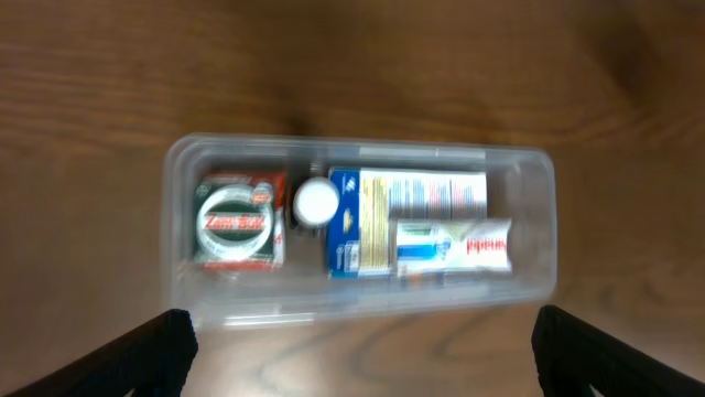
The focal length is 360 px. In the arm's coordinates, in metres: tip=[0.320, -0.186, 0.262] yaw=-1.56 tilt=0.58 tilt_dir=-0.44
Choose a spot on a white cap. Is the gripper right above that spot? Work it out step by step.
White cap: pixel (316, 199)
Spot straight below the gripper: (282, 251)
Offset right in the image ~ 0.019 m
Offset up in the image ~ 0.044 m
Image right, in the arm's axes = (cos(yaw), sin(yaw)) = (cos(-1.56), sin(-1.56)) = (0.011, -1.000)
Image up, in the arm's axes = (-sin(yaw), cos(yaw)) = (1.000, 0.011)
Move = offset right * image right + offset up * image up = 0.019 * (0.011, -1.000) + 0.044 * (1.000, 0.011) = (0.044, -0.019) m
Target = tip + move = (0.320, -0.186) + (0.044, -0.019) = (0.364, -0.205) m
Distance to move = sqrt(0.044**2 + (-0.019)**2) = 0.048 m
Lined up (within 0.02 m)? 0.048 >= 0.02, so no
